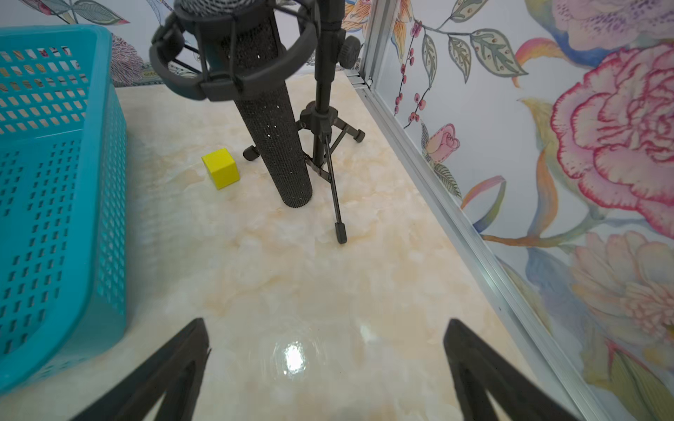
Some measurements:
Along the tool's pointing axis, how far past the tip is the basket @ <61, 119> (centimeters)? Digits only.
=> 24.0
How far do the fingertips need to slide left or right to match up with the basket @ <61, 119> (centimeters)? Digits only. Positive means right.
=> -33.6
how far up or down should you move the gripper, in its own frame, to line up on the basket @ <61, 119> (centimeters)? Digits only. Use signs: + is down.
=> -4.3
